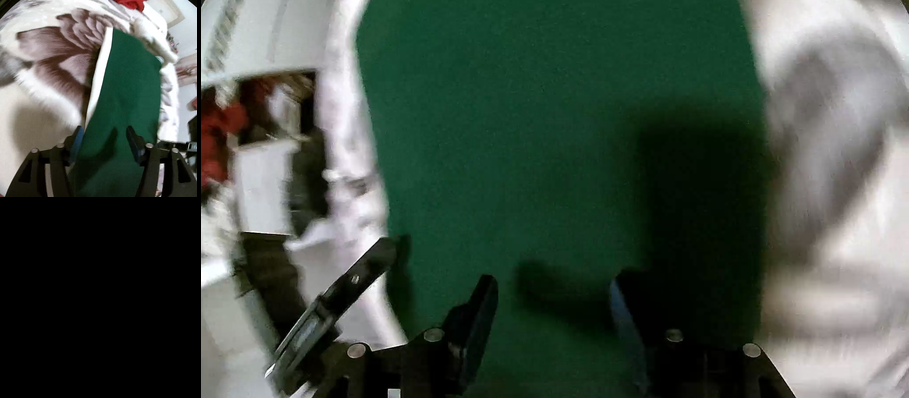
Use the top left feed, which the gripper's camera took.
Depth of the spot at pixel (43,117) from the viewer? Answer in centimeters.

15.6 centimeters.

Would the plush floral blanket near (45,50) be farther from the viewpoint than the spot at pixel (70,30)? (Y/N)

N.

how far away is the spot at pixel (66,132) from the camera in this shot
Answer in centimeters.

17.1 centimeters.

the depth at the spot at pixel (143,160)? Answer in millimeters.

64 millimeters.

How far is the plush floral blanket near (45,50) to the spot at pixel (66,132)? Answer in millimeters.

189 millimeters.

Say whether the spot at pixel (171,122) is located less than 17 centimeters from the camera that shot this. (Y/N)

N.

